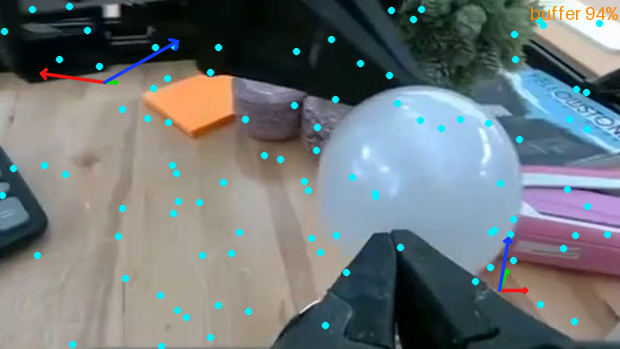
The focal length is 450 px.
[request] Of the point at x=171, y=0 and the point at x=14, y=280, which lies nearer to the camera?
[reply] Between the point at x=171, y=0 and the point at x=14, y=280, the one that comes first in depth is the point at x=171, y=0.
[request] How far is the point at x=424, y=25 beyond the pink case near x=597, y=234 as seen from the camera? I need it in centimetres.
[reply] The offset in depth of the point at x=424, y=25 relative to the pink case near x=597, y=234 is 6.0 centimeters.
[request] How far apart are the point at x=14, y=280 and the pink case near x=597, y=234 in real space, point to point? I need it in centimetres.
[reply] The estimated distance from the pink case near x=597, y=234 to the point at x=14, y=280 is 32.6 centimeters.
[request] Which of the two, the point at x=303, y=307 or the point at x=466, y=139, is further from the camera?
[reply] Of the two, the point at x=303, y=307 and the point at x=466, y=139, the farther is the point at x=303, y=307.
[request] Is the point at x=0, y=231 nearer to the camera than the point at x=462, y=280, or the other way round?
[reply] Out of the point at x=462, y=280 and the point at x=0, y=231, closest to the camera is the point at x=462, y=280.
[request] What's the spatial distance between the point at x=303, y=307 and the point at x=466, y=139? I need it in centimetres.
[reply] The direct distance between the point at x=303, y=307 and the point at x=466, y=139 works out to 15.4 centimeters.
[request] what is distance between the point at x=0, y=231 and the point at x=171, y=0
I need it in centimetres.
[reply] The Euclidean distance from the point at x=0, y=231 to the point at x=171, y=0 measures 18.8 centimeters.
